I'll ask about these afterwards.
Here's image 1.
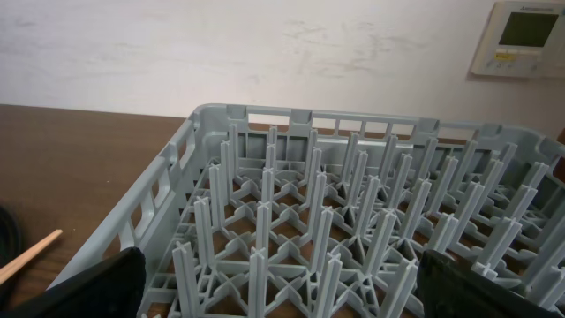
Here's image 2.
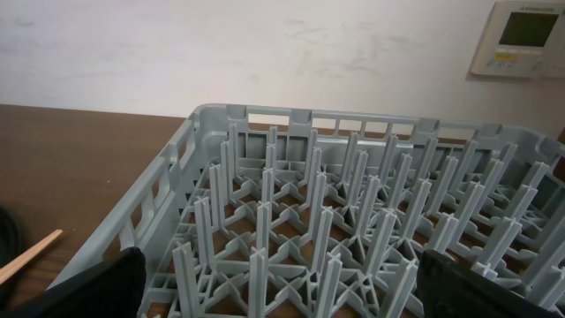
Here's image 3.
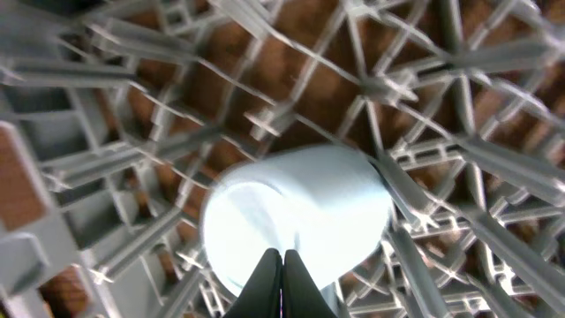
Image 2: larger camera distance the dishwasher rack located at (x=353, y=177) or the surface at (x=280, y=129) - the surface at (x=280, y=129)
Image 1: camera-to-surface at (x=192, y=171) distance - 37.8 cm
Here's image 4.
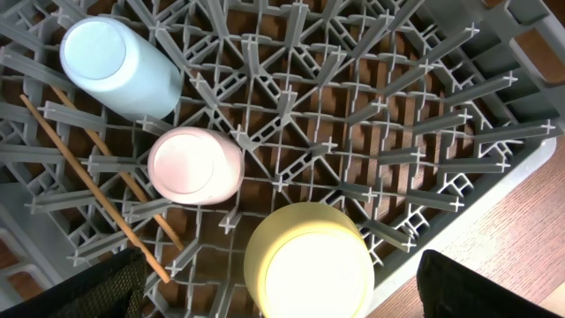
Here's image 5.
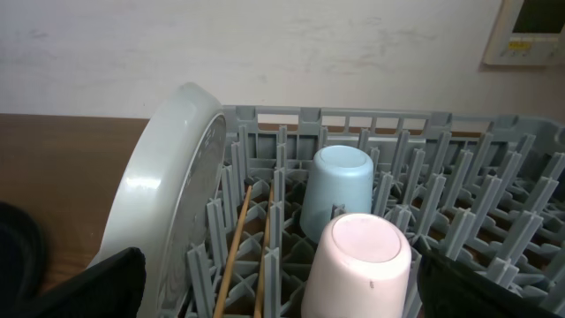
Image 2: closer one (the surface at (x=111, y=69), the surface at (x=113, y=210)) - the surface at (x=113, y=210)
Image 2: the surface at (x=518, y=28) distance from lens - 53.3 cm
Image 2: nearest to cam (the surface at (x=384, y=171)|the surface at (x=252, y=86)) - the surface at (x=384, y=171)
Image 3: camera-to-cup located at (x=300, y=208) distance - 10.4 cm
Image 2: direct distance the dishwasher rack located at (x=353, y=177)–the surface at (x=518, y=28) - 47.7 cm
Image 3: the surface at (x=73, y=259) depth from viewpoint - 18.5 cm
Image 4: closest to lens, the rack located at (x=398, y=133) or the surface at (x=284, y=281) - the surface at (x=284, y=281)
